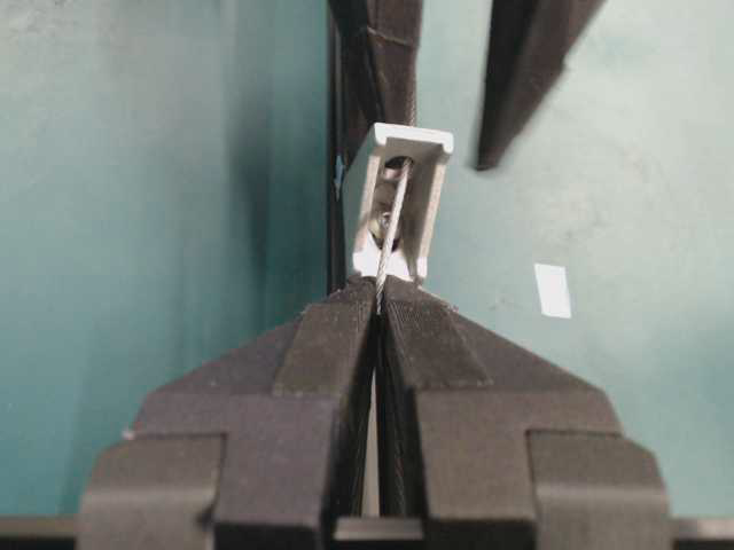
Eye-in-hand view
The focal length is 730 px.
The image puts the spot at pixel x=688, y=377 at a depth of ten centimetres.
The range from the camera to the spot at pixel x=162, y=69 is twenty-three centimetres.
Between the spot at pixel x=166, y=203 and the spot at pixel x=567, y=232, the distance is thirteen centimetres.
